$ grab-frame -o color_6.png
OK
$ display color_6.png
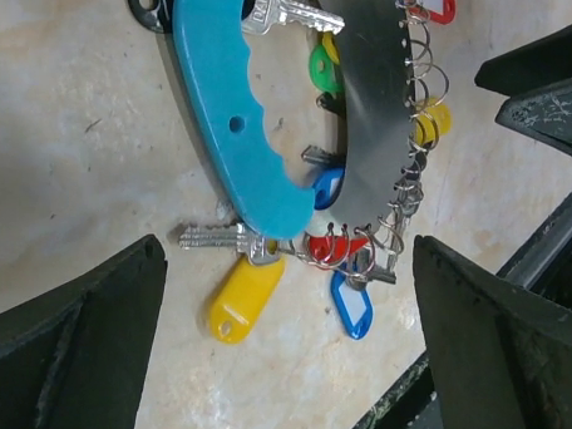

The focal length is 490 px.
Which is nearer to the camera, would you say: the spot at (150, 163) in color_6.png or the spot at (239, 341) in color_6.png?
The spot at (150, 163) in color_6.png.
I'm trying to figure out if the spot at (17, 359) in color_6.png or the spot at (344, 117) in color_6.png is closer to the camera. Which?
The spot at (17, 359) in color_6.png.
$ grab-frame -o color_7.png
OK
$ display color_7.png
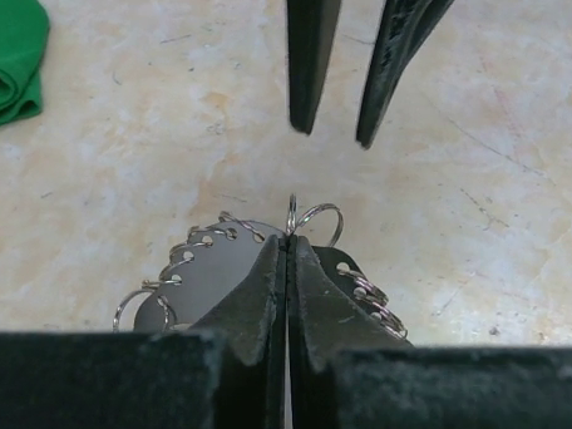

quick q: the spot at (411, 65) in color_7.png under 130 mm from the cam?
No.
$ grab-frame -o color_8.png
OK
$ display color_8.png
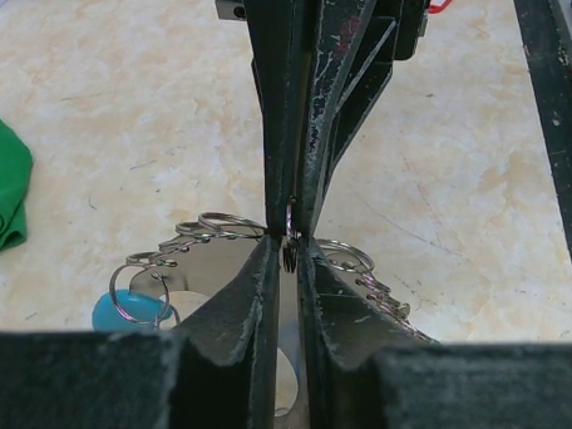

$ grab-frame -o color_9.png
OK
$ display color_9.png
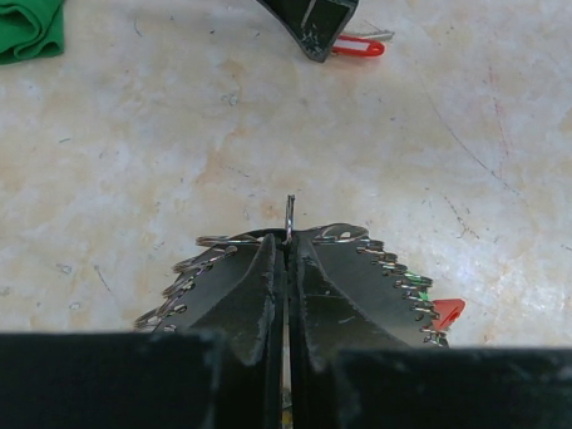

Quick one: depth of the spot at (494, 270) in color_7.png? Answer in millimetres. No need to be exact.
Approx. 253 mm.
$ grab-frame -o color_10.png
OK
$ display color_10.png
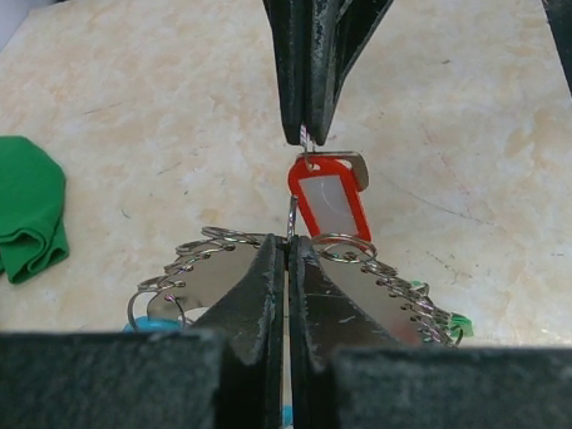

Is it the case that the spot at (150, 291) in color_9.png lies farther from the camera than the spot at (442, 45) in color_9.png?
No.
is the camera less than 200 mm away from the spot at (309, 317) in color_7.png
Yes.
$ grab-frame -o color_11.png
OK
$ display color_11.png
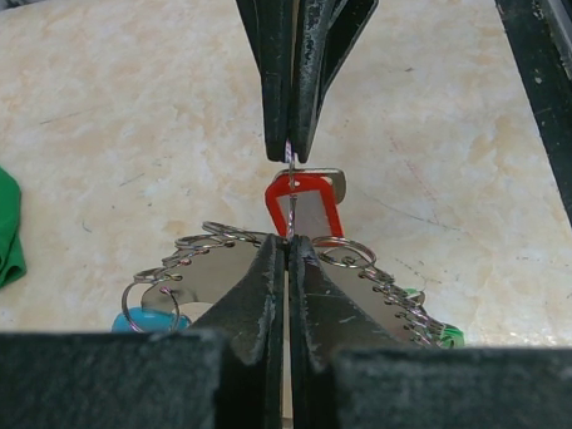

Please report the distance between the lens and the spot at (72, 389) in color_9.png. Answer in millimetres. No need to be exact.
Approx. 32 mm.
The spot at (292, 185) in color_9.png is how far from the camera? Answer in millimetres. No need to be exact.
Approx. 314 mm.
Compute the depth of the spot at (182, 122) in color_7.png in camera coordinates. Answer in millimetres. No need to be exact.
Approx. 329 mm.
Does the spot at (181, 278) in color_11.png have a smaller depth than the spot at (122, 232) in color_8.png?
Yes.
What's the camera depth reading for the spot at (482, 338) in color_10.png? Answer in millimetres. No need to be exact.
Approx. 280 mm.
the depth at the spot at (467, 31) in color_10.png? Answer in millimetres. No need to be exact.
Approx. 424 mm.
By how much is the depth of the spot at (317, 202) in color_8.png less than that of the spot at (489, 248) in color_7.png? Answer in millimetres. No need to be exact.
112 mm.
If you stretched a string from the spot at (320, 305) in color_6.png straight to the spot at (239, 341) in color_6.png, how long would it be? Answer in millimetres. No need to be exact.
Approx. 59 mm.
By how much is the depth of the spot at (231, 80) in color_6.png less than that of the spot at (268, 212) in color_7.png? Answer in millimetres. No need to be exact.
113 mm.
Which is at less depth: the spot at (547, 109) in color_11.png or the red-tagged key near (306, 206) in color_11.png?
The red-tagged key near (306, 206) in color_11.png.
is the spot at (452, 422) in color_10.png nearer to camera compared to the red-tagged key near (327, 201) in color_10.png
Yes.
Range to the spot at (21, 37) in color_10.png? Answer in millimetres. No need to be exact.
Approx. 712 mm.
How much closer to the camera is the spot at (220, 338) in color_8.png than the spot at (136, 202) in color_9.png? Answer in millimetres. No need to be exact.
238 mm.
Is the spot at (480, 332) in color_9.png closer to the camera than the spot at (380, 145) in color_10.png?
Yes.
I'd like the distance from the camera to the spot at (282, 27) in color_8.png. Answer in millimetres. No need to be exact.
Approx. 127 mm.
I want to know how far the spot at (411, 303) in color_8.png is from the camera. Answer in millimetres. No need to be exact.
Approx. 308 mm.
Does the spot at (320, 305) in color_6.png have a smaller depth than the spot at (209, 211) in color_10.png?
Yes.
